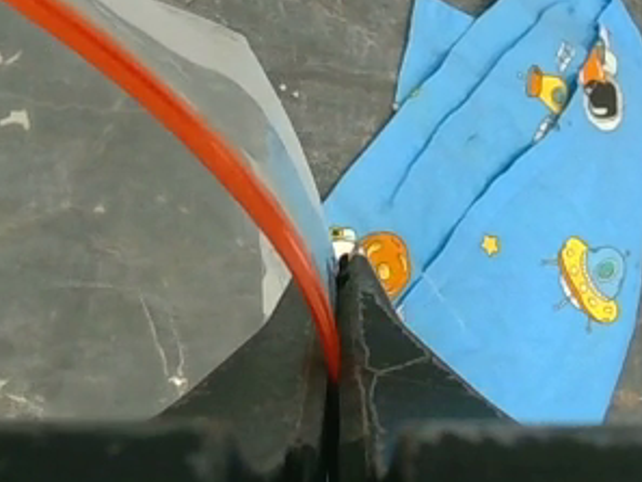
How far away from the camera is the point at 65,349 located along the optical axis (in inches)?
12.97

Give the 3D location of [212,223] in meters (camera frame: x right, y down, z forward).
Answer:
(-0.045, -0.008, 0.357)

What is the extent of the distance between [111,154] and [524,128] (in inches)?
8.77

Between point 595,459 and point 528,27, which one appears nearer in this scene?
point 595,459

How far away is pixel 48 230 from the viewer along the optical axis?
32.5 centimetres

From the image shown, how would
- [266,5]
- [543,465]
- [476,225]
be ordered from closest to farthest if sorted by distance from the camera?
[543,465], [266,5], [476,225]

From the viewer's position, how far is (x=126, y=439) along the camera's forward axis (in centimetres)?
3.5

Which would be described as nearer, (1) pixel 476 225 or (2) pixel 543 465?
(2) pixel 543 465

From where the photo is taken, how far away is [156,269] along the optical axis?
34.6 centimetres

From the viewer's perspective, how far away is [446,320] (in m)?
0.43

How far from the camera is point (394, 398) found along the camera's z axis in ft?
0.28

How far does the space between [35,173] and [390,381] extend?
261mm

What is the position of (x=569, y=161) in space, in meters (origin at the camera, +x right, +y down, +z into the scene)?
(0.136, -0.044, 0.457)

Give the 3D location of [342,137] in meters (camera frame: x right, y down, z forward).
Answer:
(0.010, -0.050, 0.398)

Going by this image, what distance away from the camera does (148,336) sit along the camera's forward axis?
34.5cm

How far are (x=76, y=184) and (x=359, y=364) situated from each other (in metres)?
0.26

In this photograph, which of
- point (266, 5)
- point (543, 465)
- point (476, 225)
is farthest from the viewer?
point (476, 225)

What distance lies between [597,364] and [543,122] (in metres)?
0.14

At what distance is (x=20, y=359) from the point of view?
0.32 meters

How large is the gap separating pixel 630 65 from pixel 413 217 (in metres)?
0.19

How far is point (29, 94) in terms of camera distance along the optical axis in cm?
31.9

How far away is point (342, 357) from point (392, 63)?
33.3 centimetres
